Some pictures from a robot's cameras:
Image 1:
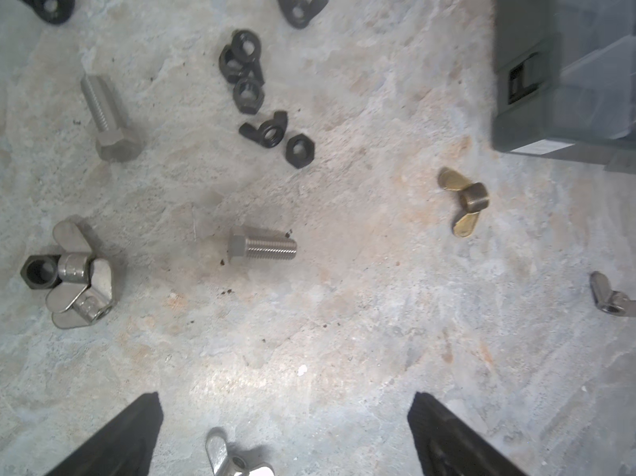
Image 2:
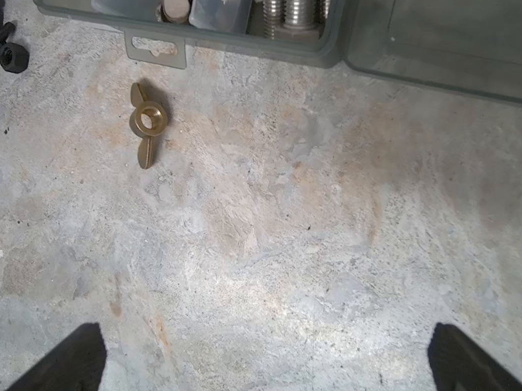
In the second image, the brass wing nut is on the left.
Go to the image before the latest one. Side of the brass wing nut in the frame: right.
